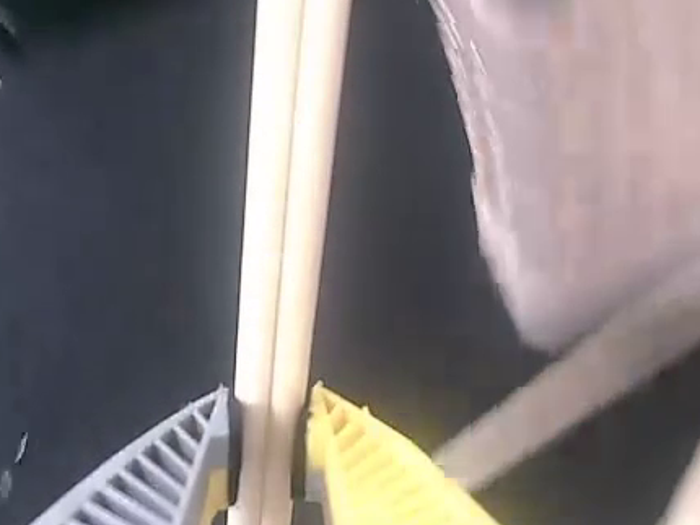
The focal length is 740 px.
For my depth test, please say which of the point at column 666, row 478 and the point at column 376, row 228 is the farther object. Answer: point at column 376, row 228
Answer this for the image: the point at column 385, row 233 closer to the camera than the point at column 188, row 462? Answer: no
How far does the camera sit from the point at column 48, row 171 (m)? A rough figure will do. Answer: 0.46
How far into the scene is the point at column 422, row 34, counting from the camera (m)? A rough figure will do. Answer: 0.43
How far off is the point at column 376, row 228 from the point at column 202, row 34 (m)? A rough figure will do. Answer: 0.21
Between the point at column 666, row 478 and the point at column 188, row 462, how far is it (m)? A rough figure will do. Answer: 0.23
